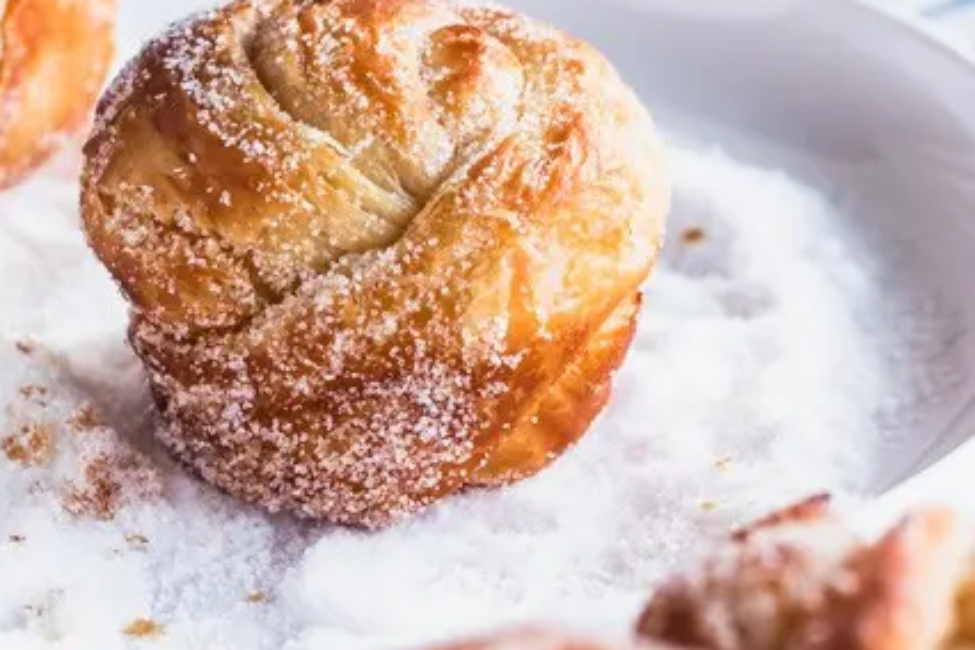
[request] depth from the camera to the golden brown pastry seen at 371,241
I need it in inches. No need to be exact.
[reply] 19
